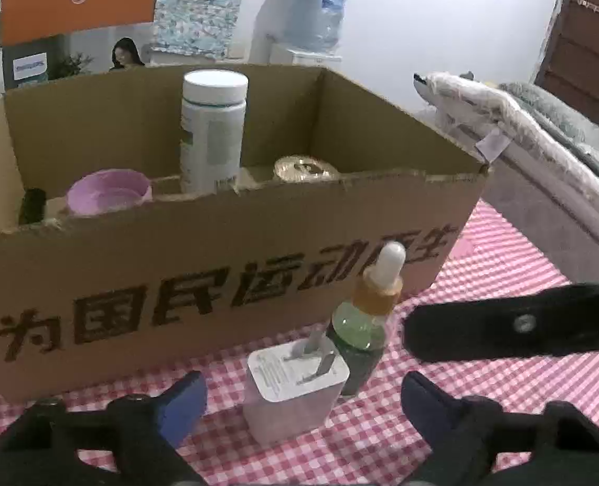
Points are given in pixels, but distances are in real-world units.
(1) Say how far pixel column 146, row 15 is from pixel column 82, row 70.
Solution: roughly 0.225 m
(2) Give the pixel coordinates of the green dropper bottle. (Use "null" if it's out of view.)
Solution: column 366, row 327
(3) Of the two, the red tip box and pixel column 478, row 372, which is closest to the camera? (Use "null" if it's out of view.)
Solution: null
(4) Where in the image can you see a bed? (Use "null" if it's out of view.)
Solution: column 563, row 175
